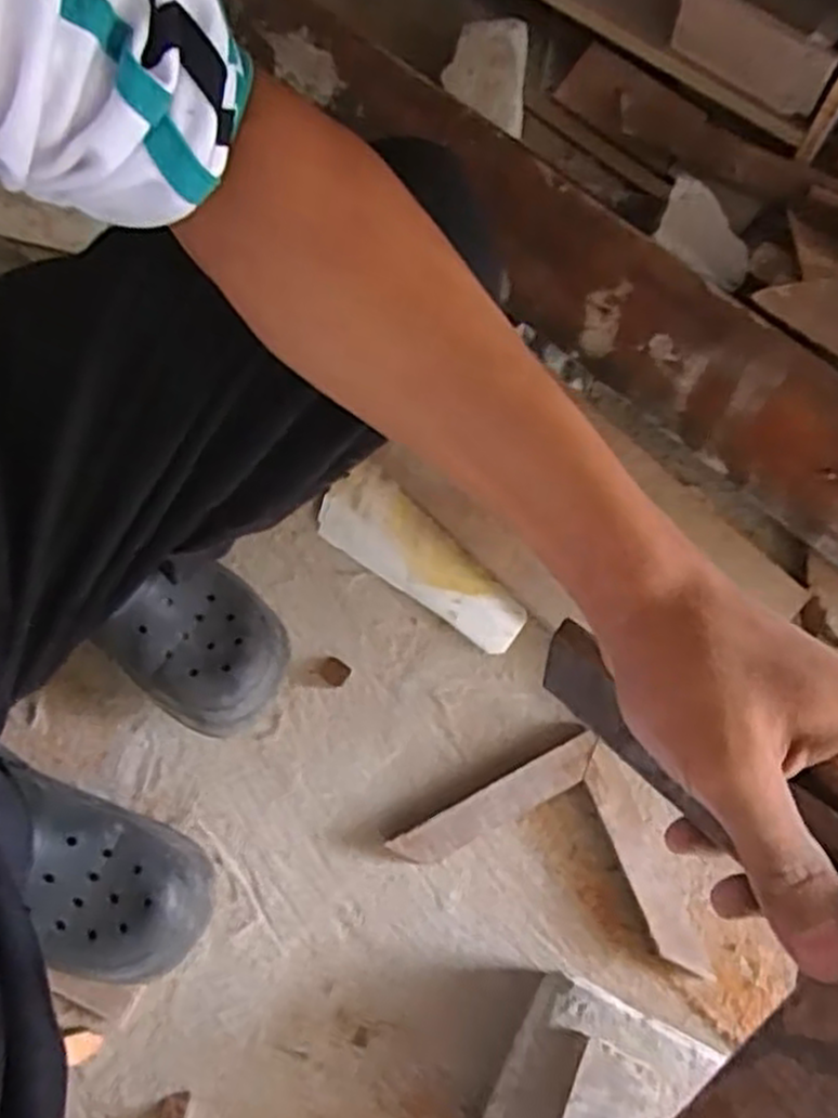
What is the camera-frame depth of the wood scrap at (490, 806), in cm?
67.1
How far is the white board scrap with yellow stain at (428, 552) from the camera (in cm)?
73.0
